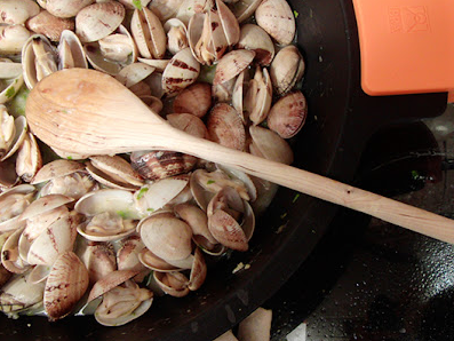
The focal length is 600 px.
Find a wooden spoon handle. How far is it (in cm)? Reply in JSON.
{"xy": [384, 208], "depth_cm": 29.4}
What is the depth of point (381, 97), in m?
0.309
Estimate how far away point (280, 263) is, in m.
0.297
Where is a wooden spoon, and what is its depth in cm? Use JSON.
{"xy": [141, 128], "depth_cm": 33.8}
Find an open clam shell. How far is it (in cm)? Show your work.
Pixel: (64, 285)
Opposite edges: (53, 319), (74, 254)
Span in pixels = √((74 - 53)² + (319 - 254)²) = 68 px
Real span ≈ 3.9 cm
Depth = focal length × real span / span in pixels = 600 × 3.9 / 68 = 34.4 cm
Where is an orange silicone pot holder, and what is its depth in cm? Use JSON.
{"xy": [414, 24], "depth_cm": 31.4}
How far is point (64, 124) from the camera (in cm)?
34.9
